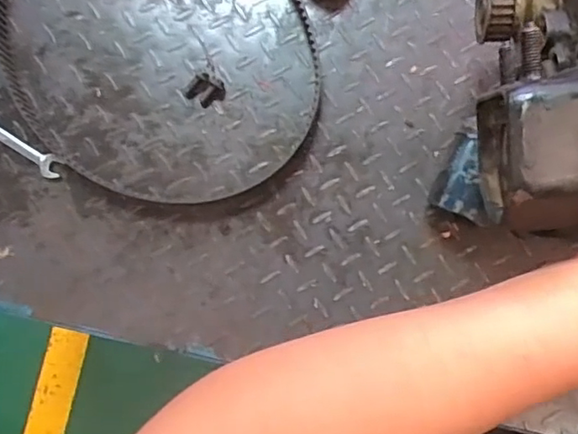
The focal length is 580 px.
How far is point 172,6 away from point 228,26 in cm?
6.9

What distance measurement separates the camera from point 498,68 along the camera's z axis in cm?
63.9

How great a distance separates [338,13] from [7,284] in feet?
1.561

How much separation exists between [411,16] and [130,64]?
1.065 ft

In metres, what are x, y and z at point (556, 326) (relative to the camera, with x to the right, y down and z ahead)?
(0.128, 0.053, 0.269)

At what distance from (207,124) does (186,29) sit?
0.115 meters

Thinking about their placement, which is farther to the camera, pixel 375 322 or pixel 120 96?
pixel 120 96

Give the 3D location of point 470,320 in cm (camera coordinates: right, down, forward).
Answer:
(8.8, 5.0, 27.5)

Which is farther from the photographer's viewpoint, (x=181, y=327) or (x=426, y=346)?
(x=181, y=327)

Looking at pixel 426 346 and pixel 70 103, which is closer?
pixel 426 346

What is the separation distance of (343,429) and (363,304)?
37.0 centimetres

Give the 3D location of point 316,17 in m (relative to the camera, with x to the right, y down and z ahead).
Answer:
(0.031, -0.228, 0.657)

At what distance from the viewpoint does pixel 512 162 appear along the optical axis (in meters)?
0.263

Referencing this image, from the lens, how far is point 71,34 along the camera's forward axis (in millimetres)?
665

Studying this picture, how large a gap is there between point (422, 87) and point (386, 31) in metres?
0.077

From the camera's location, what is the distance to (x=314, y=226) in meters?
0.630

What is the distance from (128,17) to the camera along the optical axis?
2.195 ft

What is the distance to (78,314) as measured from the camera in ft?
2.071

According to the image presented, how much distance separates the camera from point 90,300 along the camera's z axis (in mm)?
634

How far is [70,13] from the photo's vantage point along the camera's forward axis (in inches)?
26.27

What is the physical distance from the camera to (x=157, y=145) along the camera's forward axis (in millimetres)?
647
